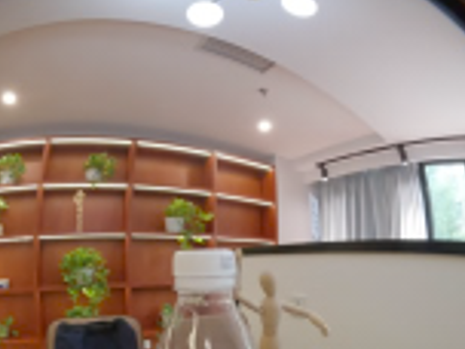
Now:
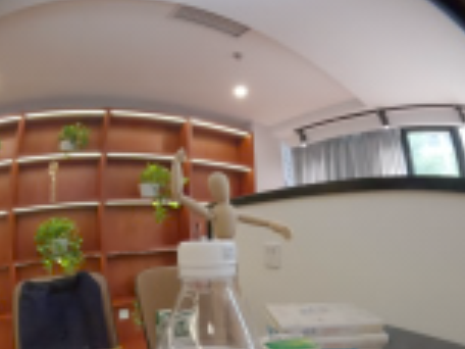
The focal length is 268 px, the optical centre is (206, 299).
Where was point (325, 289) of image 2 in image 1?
[346, 341]
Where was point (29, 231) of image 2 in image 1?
[54, 258]
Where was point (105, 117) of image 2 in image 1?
[131, 148]
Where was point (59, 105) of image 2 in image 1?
[85, 132]
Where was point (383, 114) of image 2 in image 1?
[402, 148]
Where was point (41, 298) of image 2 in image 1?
[77, 341]
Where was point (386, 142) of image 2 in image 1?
[405, 177]
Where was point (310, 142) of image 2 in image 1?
[331, 176]
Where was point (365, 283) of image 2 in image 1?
[382, 338]
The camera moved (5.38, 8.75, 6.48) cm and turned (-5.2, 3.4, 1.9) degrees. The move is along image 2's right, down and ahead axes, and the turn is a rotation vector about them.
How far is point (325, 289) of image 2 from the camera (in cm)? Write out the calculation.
In image 1: (346, 341)
Lens distortion: too large to triangulate
Estimated depth: about 83.4 cm
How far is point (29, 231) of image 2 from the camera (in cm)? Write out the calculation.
In image 1: (54, 258)
Lens distortion: too large to triangulate
Estimated depth: about 182.3 cm
